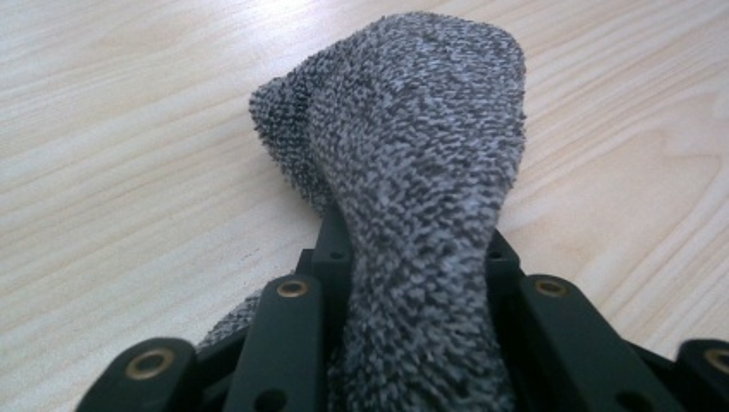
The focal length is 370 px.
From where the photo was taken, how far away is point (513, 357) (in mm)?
67

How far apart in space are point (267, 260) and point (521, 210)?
9.4 centimetres

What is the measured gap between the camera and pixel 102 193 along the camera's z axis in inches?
5.11

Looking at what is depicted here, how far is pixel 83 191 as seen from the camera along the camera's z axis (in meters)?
0.130

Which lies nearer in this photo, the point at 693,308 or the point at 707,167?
the point at 693,308

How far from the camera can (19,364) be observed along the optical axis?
0.107 meters

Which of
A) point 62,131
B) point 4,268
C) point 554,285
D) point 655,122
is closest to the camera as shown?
point 554,285

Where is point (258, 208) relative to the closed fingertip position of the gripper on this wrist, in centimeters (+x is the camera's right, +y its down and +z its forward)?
(-4.7, -0.7, 1.9)

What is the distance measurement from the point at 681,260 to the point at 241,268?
0.512 feet

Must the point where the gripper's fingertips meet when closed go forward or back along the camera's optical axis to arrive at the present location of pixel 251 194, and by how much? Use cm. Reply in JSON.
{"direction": "forward", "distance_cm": 2.0}

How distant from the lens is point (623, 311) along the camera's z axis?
0.409 feet

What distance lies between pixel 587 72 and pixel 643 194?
0.064 m

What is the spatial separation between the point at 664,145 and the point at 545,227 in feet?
0.237

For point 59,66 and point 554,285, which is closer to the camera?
point 554,285

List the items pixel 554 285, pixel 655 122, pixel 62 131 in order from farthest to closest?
pixel 655 122 → pixel 62 131 → pixel 554 285

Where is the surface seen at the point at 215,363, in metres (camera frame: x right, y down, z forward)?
(-0.026, 0.027, 0.064)

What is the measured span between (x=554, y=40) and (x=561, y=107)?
0.042m

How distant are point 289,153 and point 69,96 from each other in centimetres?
11.0

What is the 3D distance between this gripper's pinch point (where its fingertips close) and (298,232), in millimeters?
36

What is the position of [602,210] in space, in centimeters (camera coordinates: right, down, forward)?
(9.1, 0.1, 14.1)

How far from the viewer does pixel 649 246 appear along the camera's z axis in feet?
0.446

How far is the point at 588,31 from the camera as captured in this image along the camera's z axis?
18.4 cm

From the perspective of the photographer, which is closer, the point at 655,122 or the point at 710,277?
the point at 710,277

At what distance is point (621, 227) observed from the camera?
0.139 metres

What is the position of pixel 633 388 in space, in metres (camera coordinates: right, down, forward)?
(0.034, 0.023, 0.047)

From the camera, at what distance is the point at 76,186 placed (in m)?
0.130

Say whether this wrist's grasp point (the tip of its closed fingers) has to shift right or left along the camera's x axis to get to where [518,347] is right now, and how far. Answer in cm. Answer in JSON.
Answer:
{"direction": "right", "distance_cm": 1.8}
